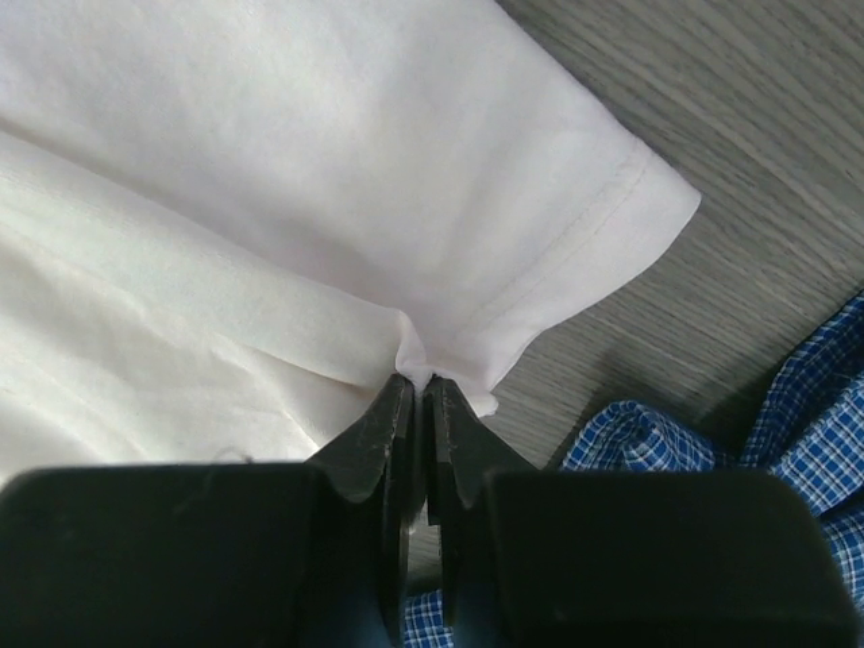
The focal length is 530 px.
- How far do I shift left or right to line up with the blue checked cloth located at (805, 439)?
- 119 millimeters to the right.
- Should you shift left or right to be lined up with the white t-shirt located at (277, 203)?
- The answer is left.
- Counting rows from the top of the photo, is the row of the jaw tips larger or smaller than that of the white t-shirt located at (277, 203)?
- The row number is larger for the jaw tips.
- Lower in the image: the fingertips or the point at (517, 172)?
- The fingertips are lower in the image.
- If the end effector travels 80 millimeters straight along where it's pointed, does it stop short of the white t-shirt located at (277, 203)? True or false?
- False.
